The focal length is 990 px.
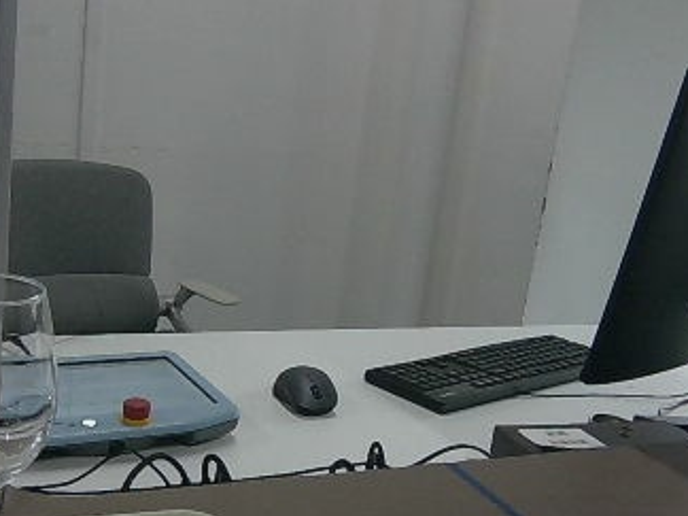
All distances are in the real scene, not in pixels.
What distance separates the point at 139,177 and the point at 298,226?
2.458ft

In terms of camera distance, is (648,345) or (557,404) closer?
(648,345)

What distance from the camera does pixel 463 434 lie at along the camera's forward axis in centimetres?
119.6

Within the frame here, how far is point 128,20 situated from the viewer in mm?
2568

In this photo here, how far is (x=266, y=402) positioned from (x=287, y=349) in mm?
232

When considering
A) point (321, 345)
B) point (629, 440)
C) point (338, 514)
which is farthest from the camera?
point (321, 345)

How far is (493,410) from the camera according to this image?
1.289 m

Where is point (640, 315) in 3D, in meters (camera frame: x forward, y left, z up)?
(1.002, -0.297, -0.058)

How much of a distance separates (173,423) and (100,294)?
46.60 inches

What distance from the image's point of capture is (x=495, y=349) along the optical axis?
1517mm

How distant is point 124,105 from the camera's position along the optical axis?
2.609m

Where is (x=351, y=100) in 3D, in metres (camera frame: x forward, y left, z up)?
(2.916, -0.021, 0.456)

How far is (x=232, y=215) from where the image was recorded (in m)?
2.820

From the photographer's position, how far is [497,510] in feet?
2.480

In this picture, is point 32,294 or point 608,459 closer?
point 32,294

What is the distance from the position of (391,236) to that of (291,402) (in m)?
1.696

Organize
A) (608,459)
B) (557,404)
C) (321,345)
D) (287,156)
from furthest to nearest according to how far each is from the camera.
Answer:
(287,156)
(321,345)
(557,404)
(608,459)

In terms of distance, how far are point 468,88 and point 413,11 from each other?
0.985 feet

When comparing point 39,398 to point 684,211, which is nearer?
point 39,398

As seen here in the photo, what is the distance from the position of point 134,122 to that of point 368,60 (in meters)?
0.717

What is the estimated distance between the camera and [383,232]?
2914mm

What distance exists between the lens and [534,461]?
864 mm

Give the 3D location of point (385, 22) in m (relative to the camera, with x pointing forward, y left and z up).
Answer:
(2.898, -0.118, 0.676)
